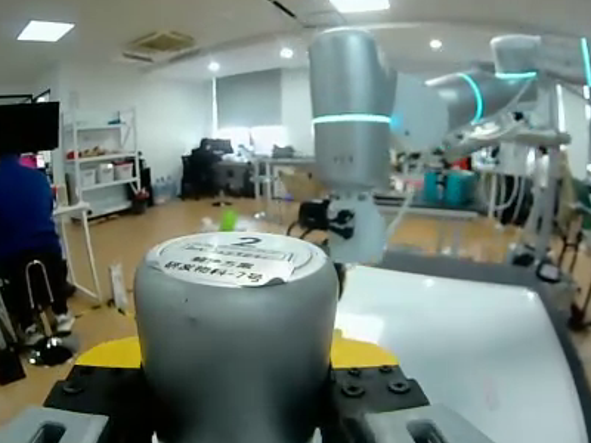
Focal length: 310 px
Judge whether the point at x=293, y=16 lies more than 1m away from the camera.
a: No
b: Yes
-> b
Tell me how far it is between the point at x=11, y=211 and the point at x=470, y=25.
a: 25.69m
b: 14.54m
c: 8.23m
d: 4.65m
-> d
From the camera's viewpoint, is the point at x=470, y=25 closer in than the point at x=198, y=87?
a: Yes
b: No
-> a
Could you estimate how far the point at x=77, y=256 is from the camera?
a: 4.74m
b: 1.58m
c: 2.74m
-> c
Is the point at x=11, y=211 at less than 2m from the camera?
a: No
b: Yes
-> b
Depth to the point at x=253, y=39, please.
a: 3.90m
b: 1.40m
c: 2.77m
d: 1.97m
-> a
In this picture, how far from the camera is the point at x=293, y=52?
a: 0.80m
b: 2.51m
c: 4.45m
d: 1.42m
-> c
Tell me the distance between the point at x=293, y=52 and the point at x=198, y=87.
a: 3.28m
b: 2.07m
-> b
